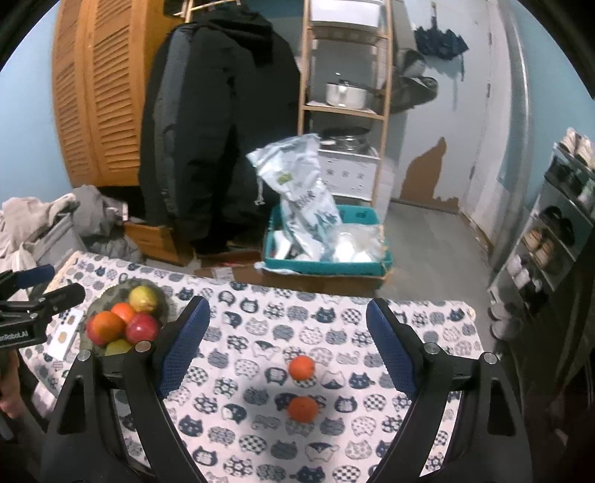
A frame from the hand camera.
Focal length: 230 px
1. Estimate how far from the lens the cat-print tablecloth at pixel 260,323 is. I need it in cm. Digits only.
42
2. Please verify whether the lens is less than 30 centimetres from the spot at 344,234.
no
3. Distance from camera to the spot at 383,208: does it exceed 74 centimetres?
yes
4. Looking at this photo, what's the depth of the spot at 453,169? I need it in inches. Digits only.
53
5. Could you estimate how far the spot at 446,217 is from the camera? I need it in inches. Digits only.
58
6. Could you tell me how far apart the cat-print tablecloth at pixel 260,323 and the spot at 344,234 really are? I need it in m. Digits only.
0.34
